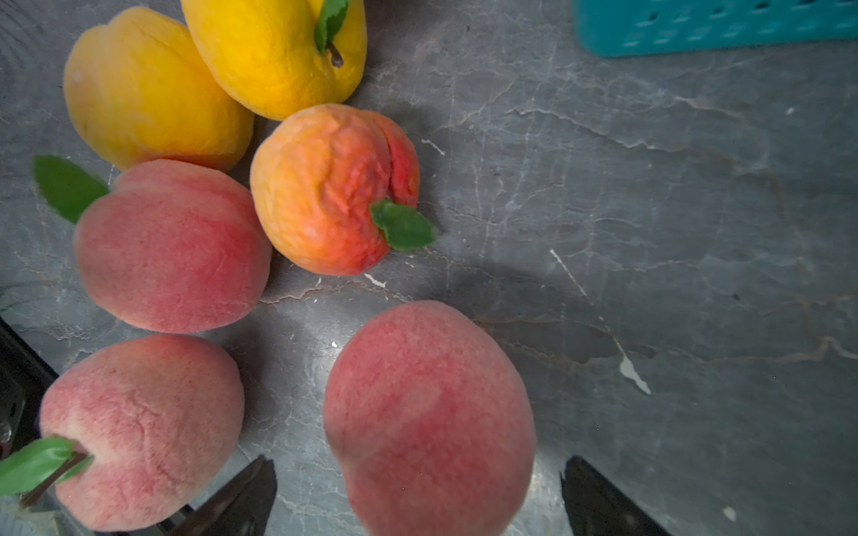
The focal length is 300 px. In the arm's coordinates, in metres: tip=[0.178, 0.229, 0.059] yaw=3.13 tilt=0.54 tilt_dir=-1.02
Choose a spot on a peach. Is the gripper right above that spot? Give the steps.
Peach: at (430, 430)
Going straight down, the gripper lands at: (422, 437)
Error right in the picture ~ 0.007 m
Error up in the picture ~ 0.010 m
Picture right, in the arm's axes = (cos(yaw), sin(yaw)) = (cos(3.13), sin(3.13)) = (-1.000, 0.012)
Picture up, in the arm's axes = (-sin(yaw), cos(yaw)) = (-0.012, -1.000)
Move = error right * picture right + error up * picture up = 0.007 * (-1.000, 0.012) + 0.010 * (-0.012, -1.000) = (-0.007, -0.010) m
Target = tip + move = (0.178, 0.229) + (-0.007, -0.010) = (0.171, 0.219) m
Length of the move = sqrt((-0.007)**2 + (-0.010)**2) = 0.012 m
Lined up (within 0.02 m)? 0.012 < 0.02, so yes
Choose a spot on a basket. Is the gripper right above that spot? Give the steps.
Basket: at (621, 27)
Going straight down, the gripper lands at: (422, 437)
Error right in the picture ~ 0.065 m
Error up in the picture ~ 0.135 m
Picture right, in the arm's axes = (cos(yaw), sin(yaw)) = (cos(3.13), sin(3.13)) = (-1.000, 0.012)
Picture up, in the arm's axes = (-sin(yaw), cos(yaw)) = (-0.012, -1.000)
Move = error right * picture right + error up * picture up = 0.065 * (-1.000, 0.012) + 0.135 * (-0.012, -1.000) = (-0.067, -0.134) m
Target = tip + move = (0.178, 0.229) + (-0.067, -0.134) = (0.111, 0.095) m
Length of the move = sqrt((-0.067)**2 + (-0.134)**2) = 0.150 m
Lined up (within 0.02 m)? 0.150 >= 0.02, so no
